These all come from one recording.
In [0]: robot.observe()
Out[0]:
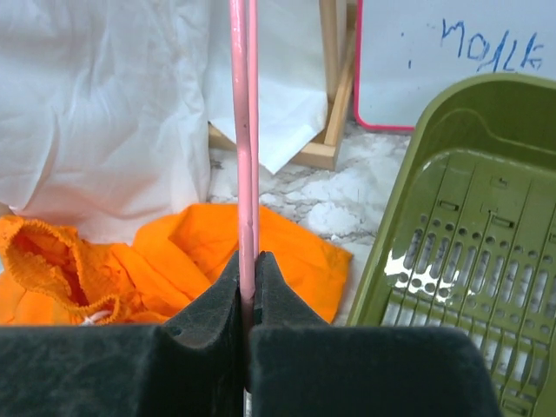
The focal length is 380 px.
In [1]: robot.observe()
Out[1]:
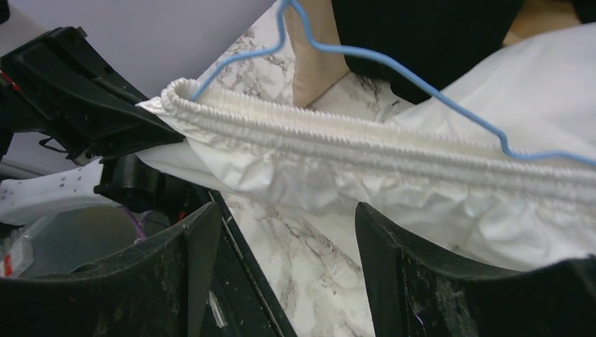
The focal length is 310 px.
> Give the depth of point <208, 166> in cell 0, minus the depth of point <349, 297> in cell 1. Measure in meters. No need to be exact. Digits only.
0.16
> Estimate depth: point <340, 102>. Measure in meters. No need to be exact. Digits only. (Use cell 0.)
0.49
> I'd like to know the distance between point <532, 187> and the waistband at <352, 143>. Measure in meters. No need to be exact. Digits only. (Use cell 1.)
0.12
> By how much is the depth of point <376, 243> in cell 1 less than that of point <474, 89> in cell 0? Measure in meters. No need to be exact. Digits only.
0.24
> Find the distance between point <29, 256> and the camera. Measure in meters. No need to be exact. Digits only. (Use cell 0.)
0.43
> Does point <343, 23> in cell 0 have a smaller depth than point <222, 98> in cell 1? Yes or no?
No
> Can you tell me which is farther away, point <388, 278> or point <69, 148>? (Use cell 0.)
point <388, 278>
